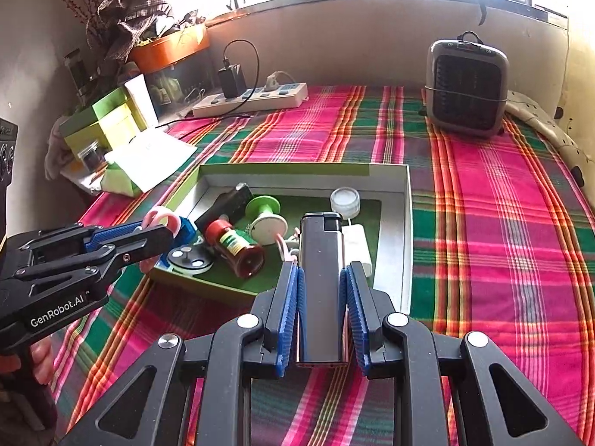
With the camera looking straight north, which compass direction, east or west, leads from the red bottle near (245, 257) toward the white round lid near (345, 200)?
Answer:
east
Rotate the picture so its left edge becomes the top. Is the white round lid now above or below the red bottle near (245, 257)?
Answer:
below
